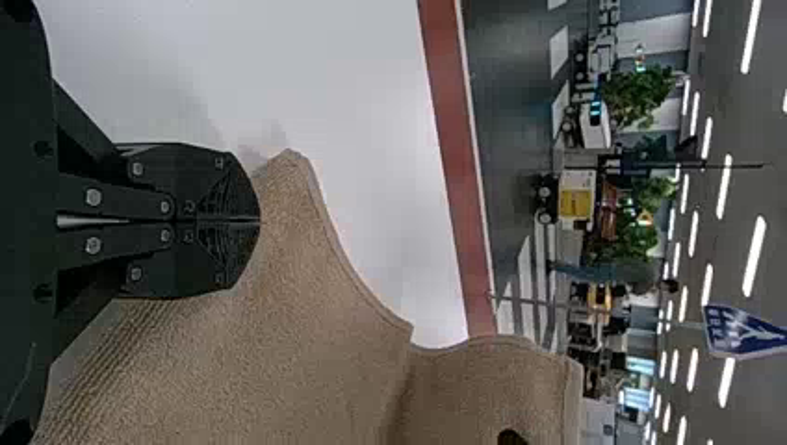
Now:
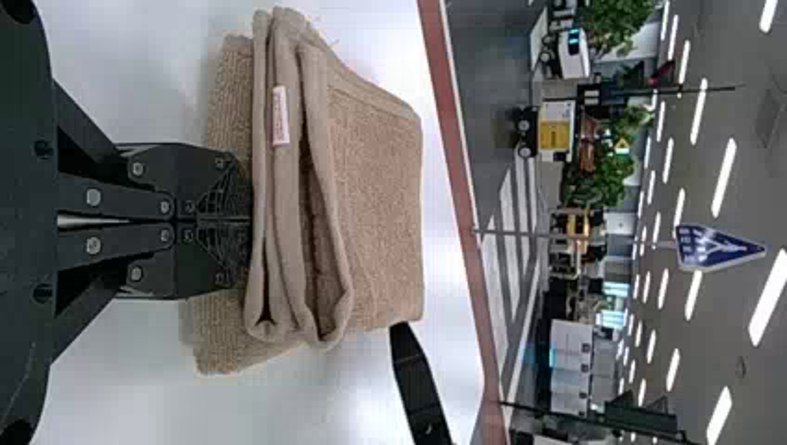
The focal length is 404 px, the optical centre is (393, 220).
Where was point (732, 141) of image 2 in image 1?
[761, 219]
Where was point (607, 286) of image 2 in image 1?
[631, 361]
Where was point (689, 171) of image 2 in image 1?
[716, 247]
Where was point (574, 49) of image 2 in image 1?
[595, 120]
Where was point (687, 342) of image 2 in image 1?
[722, 432]
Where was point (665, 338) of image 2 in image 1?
[696, 425]
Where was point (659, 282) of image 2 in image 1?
[688, 363]
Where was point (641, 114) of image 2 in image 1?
[664, 185]
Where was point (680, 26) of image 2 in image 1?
[701, 103]
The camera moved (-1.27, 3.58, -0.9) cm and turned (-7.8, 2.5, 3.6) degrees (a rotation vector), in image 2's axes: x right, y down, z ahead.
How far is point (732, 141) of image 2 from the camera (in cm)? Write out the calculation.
In image 1: (761, 219)
Lens distortion: small
Without the rotation = (761, 219) rotated by (7.8, -2.5, -3.6) degrees = (732, 143)
Parallax in y = 143 − 141 = 2 px, too small to triangulate
Depth ≈ 514.7 cm
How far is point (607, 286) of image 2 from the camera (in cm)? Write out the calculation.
In image 1: (631, 361)
Lens distortion: small
Without the rotation = (631, 361) rotated by (7.8, -2.5, -3.6) degrees = (606, 286)
Parallax in x = 606 − 607 = -1 px, too small to triangulate
Depth ≈ 790.0 cm
